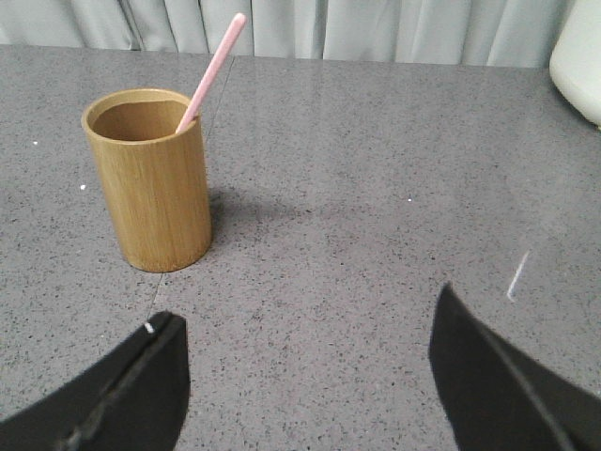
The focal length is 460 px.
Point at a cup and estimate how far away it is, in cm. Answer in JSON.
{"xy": [151, 166], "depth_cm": 32.5}
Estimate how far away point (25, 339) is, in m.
0.347
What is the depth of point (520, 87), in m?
0.682
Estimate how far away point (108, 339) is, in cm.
34.9
